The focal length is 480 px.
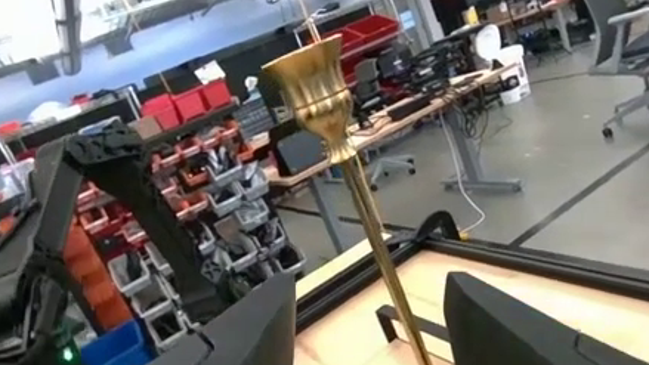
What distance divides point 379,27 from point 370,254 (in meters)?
4.823

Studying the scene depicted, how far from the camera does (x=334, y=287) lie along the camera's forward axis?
85.2 cm

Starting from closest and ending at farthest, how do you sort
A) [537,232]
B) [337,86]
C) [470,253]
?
[337,86] < [470,253] < [537,232]

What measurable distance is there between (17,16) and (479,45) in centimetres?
416.1

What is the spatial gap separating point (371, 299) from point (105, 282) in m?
2.134

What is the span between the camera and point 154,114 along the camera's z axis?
2229 millimetres

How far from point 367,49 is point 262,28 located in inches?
44.72

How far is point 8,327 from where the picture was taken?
40.1 centimetres

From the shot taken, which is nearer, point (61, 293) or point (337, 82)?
point (337, 82)

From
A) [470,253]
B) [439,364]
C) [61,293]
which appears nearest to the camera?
[439,364]

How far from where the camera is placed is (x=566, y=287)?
61.8 centimetres

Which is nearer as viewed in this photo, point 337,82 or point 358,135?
point 337,82

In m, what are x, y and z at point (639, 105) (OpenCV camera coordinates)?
(2.260, -0.550, 3.457)

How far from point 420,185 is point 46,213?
11.959 ft

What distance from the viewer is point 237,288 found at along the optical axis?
2.397ft

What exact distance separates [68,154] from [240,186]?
1858 millimetres

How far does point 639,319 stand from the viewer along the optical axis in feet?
1.690

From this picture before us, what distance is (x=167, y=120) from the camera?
7.385 feet

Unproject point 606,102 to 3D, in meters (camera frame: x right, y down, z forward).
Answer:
(2.404, -0.677, 4.106)

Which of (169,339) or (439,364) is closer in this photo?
(439,364)

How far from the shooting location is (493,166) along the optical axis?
3762 millimetres

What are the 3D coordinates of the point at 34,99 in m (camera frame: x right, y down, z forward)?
(-2.706, -0.770, 4.490)

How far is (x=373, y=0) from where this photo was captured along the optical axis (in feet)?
17.887
